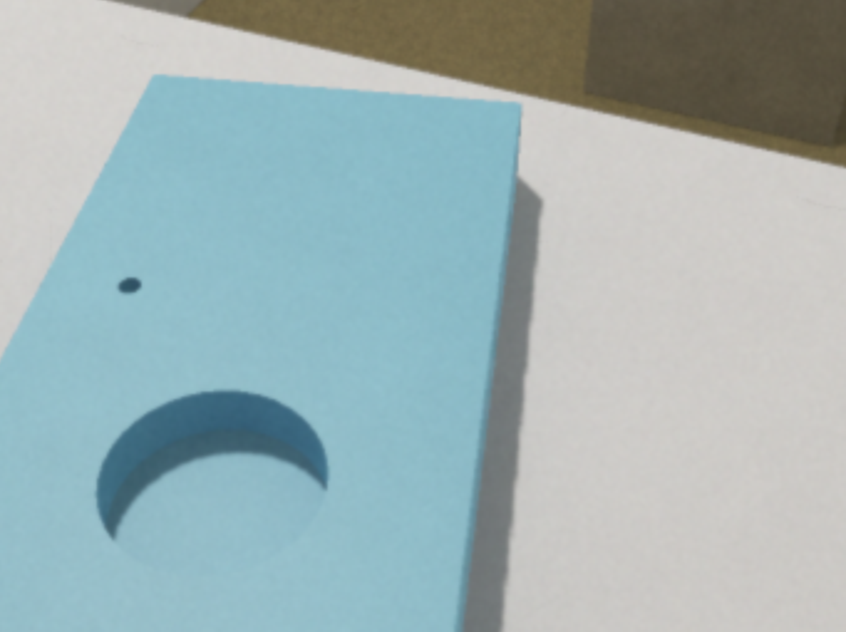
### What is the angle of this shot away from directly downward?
46 degrees

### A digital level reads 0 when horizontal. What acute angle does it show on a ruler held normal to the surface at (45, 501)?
90 degrees

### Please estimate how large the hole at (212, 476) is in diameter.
4.7 centimetres

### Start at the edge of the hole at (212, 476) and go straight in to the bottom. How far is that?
1.3 centimetres

